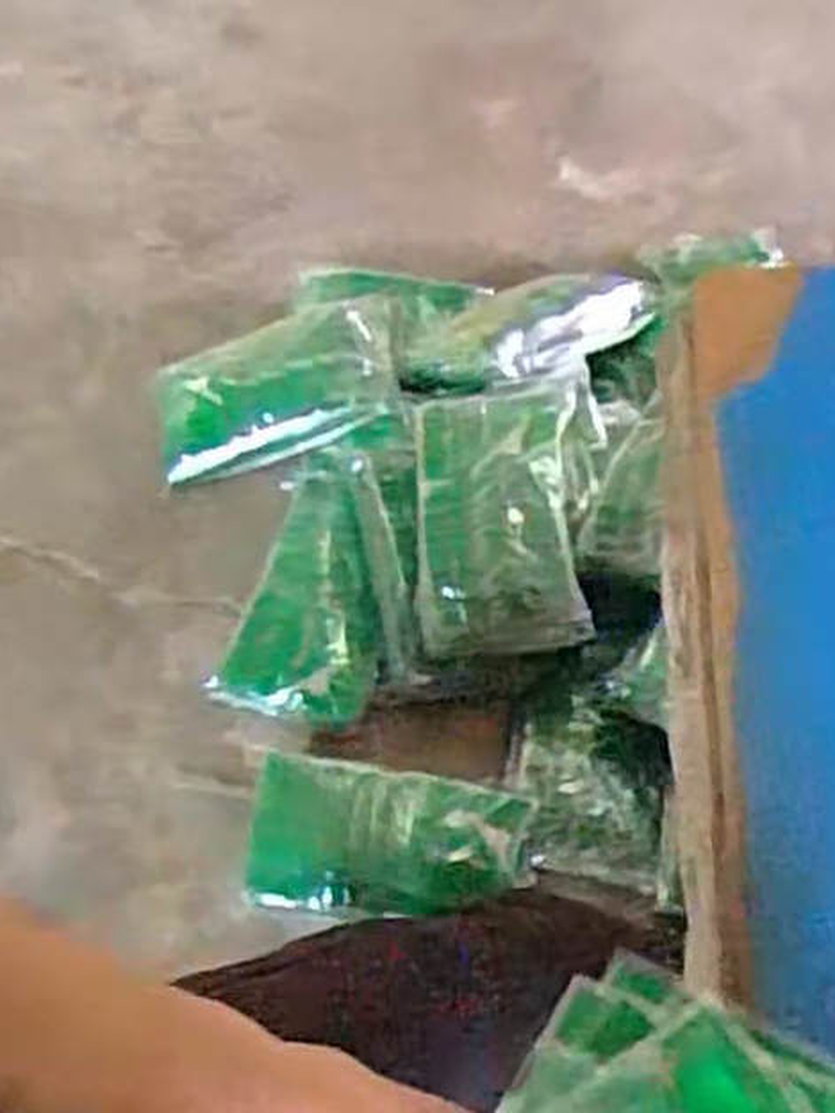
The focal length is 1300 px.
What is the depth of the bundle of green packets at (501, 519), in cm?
126.6
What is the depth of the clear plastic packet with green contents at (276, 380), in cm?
143.6
